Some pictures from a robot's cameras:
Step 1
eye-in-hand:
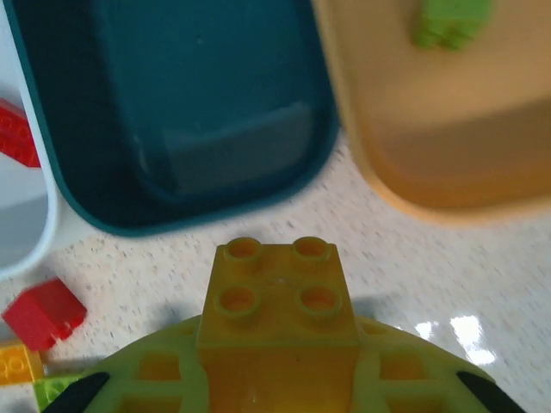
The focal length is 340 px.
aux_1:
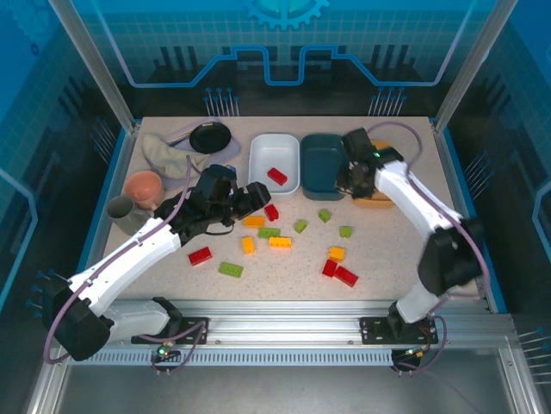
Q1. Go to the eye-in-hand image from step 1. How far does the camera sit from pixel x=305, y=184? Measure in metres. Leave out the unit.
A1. 0.162

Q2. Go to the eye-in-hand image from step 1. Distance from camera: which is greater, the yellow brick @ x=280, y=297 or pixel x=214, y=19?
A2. pixel x=214, y=19

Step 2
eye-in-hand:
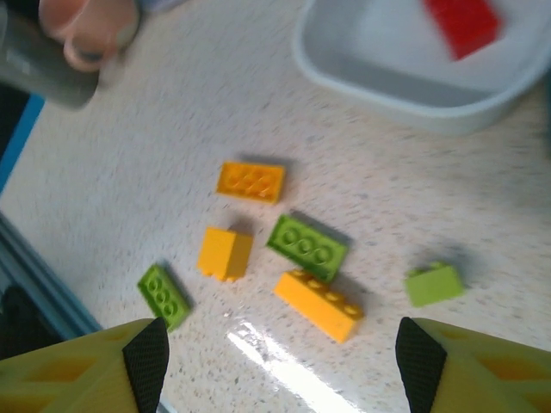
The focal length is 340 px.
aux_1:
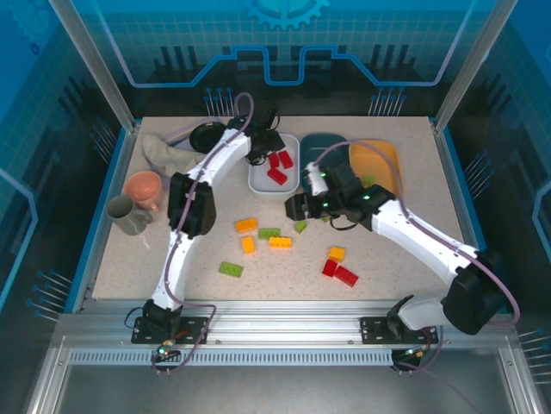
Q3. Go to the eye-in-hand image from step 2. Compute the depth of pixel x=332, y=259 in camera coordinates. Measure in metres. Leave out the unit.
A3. 0.263

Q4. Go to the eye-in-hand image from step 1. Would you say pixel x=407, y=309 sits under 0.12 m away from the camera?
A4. nope

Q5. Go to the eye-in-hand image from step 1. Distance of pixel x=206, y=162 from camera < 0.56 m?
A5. yep

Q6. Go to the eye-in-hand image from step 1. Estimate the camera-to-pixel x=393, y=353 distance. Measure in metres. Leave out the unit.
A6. 0.068

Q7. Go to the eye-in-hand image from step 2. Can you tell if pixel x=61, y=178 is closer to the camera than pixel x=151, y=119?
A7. nope

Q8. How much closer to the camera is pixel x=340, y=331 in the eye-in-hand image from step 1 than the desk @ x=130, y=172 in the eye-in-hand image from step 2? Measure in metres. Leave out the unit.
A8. 0.339

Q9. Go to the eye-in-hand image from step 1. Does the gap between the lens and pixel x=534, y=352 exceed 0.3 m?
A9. nope

